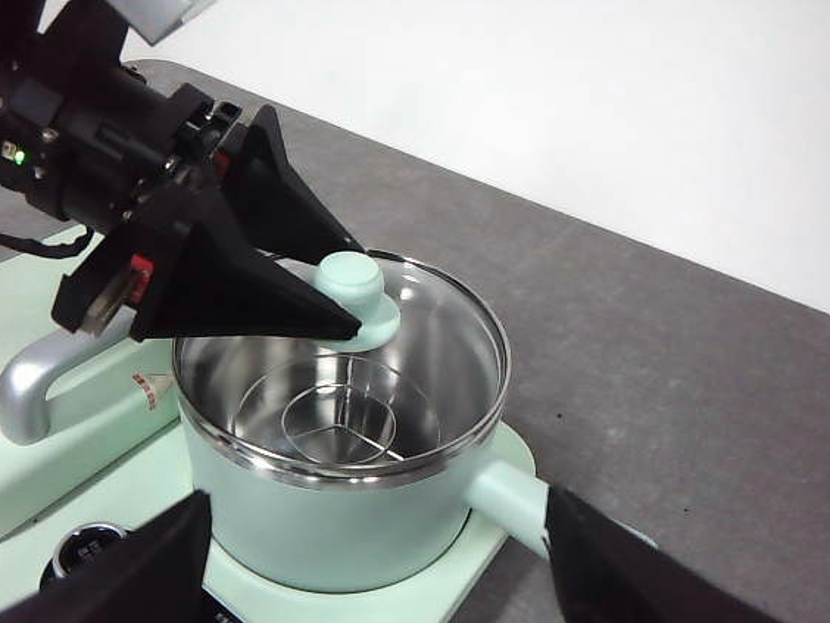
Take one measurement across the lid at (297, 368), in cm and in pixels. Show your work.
Physical size ≈ 15.1 cm
Endpoints: (175, 371), (508, 365)
Size in the image = √((508 − 175)² + (371 − 365)²) = 333 px
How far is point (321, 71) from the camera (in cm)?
83.1
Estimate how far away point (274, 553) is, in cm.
29.9
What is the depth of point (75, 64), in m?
0.23
